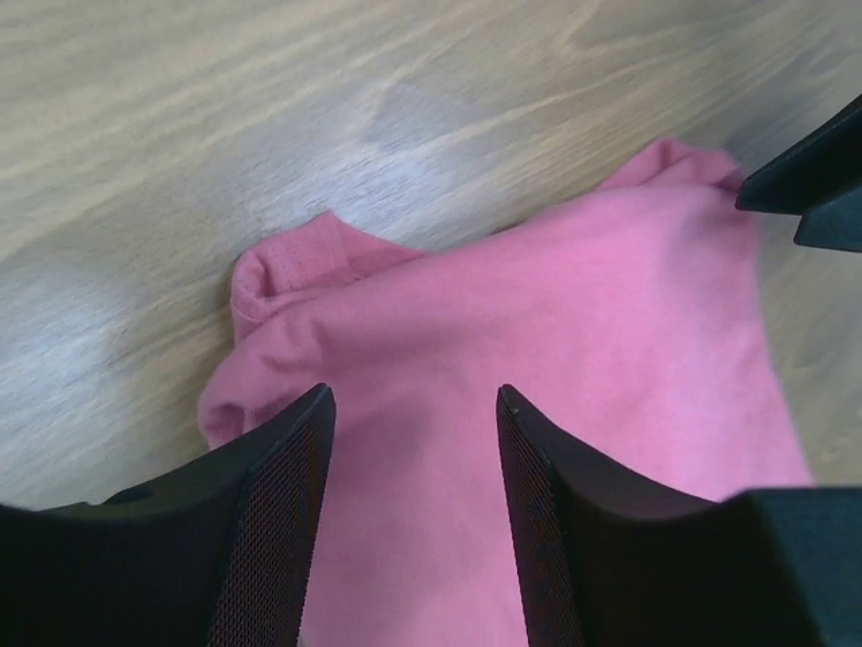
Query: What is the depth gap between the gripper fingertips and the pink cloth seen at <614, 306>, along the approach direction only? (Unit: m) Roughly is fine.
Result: About 0.07 m.
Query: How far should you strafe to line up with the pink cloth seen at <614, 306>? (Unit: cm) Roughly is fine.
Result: Right by 8 cm.
